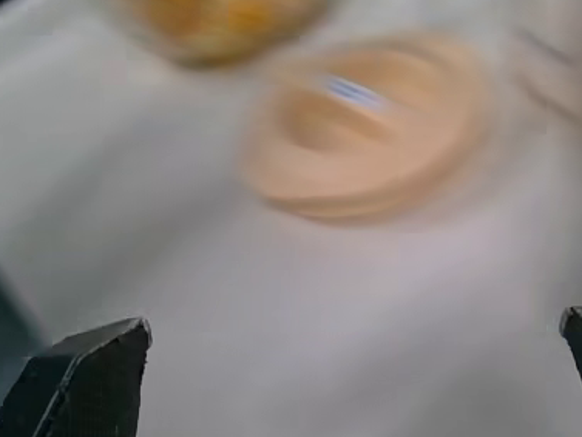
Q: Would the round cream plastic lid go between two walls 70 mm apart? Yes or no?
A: no
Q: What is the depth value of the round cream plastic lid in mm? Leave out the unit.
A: 317
